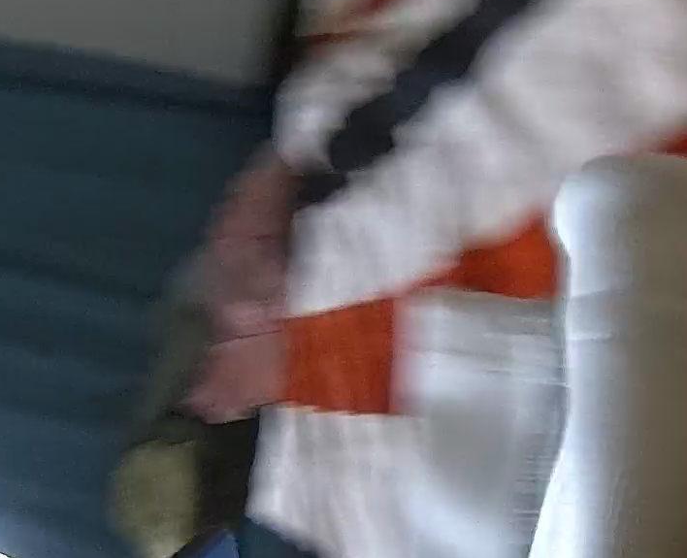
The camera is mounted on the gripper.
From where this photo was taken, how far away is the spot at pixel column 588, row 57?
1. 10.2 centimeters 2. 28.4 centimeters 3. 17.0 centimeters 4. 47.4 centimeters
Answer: 2. 28.4 centimeters
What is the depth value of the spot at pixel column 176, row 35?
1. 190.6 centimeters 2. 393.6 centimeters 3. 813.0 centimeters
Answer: 1. 190.6 centimeters
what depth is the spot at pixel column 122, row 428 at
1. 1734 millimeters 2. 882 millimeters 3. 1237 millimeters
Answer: 1. 1734 millimeters
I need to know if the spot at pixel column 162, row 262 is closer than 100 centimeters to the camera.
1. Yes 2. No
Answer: 2. No
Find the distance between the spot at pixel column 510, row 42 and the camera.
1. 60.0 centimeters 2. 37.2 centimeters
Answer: 2. 37.2 centimeters
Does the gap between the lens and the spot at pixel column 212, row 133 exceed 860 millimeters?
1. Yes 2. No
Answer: 1. Yes
